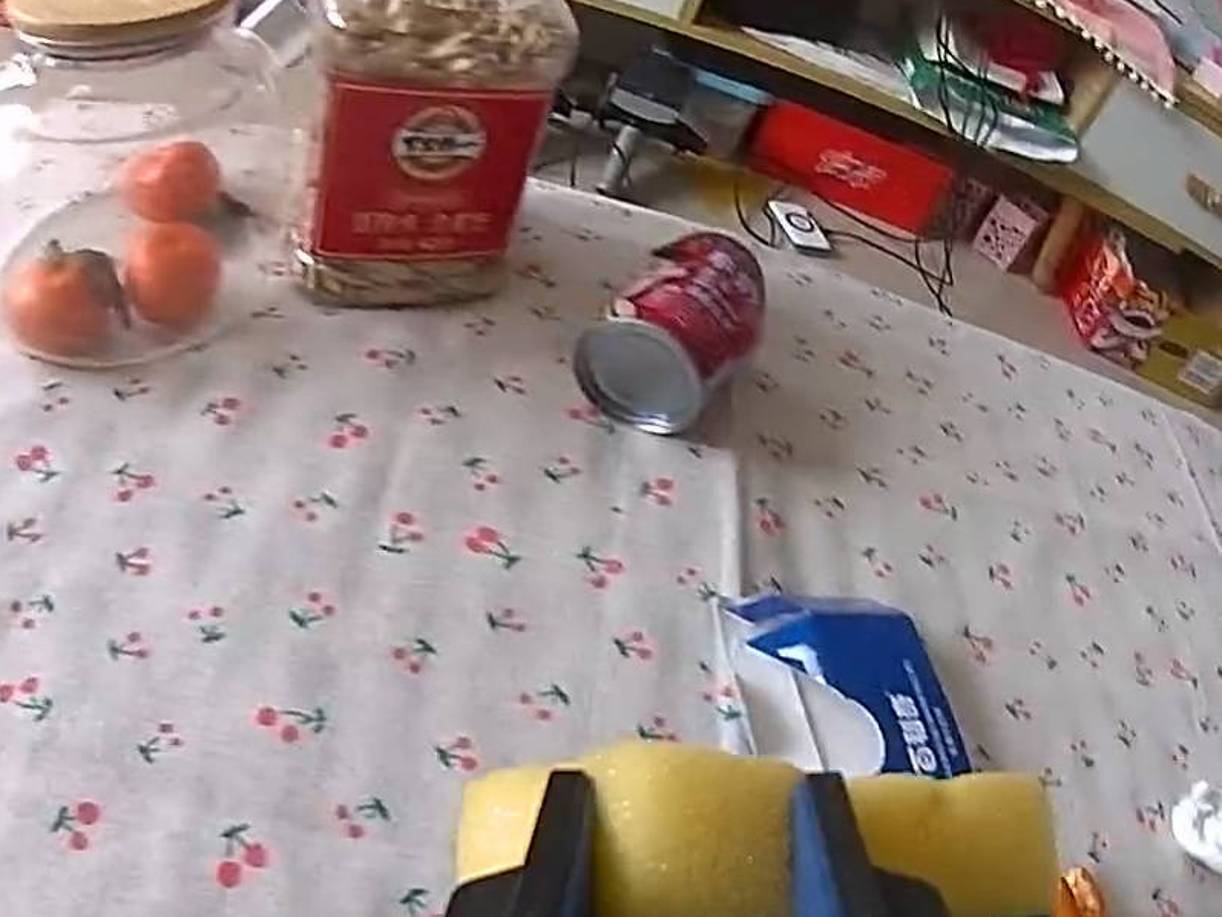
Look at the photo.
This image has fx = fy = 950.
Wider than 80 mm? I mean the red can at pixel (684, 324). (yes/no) no
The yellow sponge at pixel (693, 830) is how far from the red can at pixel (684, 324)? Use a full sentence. The distance of the red can at pixel (684, 324) from the yellow sponge at pixel (693, 830) is about 249 mm.
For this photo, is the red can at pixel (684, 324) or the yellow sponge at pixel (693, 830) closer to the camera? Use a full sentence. Of the two, the red can at pixel (684, 324) and the yellow sponge at pixel (693, 830), the one nearest the camera is the yellow sponge.
